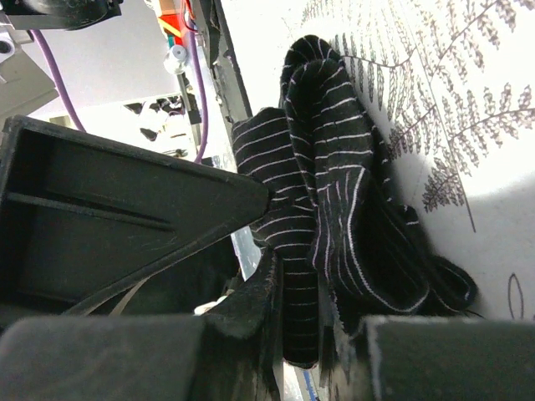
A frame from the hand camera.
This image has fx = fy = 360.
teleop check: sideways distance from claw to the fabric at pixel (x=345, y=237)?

1 cm right

